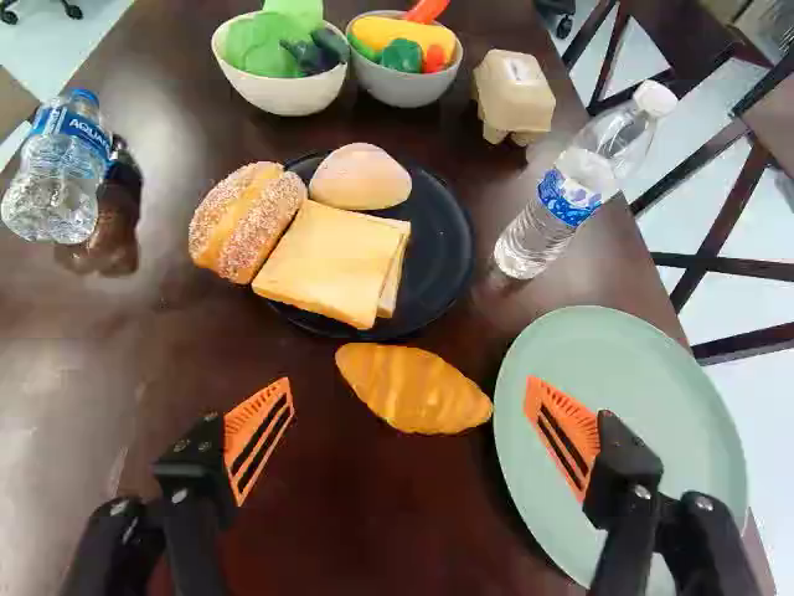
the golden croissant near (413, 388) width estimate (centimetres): 7
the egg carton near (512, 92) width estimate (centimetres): 11
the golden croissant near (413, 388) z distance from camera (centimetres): 23
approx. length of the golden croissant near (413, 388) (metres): 0.12
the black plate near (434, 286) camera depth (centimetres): 32
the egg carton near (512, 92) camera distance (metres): 0.39
